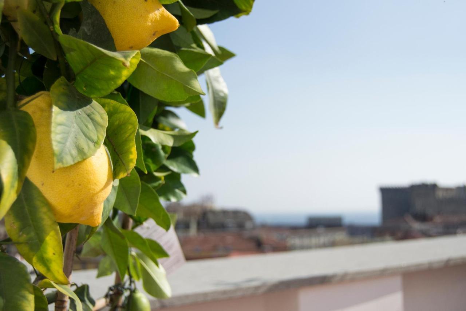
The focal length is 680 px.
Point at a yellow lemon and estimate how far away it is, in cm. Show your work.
Location: (71, 180)
Edge pixels: (26, 99), (97, 225)
Apparent size = √((97 − 26)² + (225 − 99)²) = 145 px
Physical size ≈ 9.4 cm
Distance = focal length × physical size / apparent size = 680 × 9.4 / 145 = 44.1 cm
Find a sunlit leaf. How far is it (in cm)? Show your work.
Location: (36, 232)
Edge pixels: (24, 180), (59, 283)
Apparent size = √((59 − 24)² + (283 − 180)²) = 109 px
Physical size ≈ 6.9 cm
Distance = focal length × physical size / apparent size = 680 × 6.9 / 109 = 43.0 cm
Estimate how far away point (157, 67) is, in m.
0.499
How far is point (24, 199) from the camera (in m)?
0.433
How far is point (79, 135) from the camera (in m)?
0.421
